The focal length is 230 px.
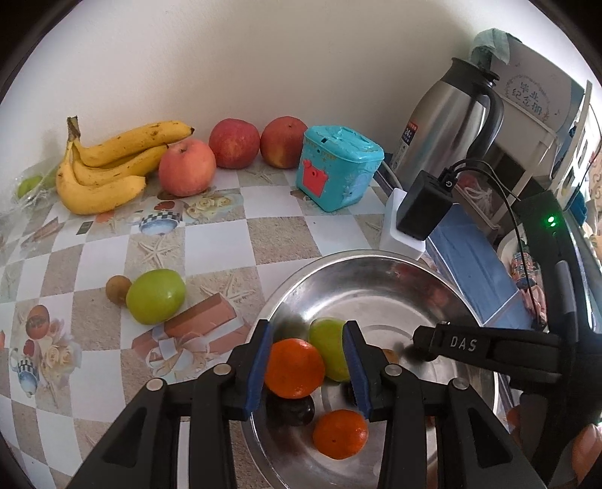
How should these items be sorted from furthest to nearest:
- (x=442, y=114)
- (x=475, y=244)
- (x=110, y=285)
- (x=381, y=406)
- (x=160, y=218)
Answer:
(x=475, y=244) > (x=442, y=114) > (x=160, y=218) > (x=110, y=285) > (x=381, y=406)

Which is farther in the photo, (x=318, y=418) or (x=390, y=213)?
(x=390, y=213)

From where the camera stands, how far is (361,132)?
39.9cm

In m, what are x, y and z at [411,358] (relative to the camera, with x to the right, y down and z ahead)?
(0.097, 0.086, 0.184)

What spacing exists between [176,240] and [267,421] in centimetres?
18.1

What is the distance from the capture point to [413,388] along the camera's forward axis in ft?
0.21

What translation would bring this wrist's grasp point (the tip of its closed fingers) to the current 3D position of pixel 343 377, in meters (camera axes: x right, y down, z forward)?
(0.026, 0.041, 0.011)

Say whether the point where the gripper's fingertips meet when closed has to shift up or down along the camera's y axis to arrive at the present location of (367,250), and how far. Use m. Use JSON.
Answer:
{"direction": "up", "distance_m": 0.048}

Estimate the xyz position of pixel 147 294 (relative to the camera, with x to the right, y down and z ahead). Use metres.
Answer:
(-0.111, 0.021, 0.135)

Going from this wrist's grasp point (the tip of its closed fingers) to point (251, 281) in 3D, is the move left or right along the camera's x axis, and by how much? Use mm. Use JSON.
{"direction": "left", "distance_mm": 46}

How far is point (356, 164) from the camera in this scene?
0.716ft

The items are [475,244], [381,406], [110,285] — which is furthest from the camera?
[475,244]

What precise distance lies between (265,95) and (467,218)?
0.43 meters

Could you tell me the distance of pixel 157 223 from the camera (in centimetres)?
20.9

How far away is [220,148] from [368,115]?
0.29 meters

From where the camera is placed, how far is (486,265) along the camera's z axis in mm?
297

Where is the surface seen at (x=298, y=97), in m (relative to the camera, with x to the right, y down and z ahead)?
(-0.011, -0.278, 0.311)

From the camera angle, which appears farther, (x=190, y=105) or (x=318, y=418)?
(x=190, y=105)

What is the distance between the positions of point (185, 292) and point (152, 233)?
0.09 metres

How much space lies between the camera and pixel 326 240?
0.806 ft

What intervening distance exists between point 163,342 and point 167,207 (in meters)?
0.16

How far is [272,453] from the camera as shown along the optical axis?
10.3 cm

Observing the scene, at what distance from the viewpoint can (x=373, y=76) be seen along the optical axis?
0.30 metres

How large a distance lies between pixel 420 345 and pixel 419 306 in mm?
55

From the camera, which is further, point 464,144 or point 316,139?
point 464,144

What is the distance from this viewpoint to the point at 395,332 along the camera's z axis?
19.6 cm

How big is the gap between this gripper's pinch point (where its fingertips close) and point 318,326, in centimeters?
3.4
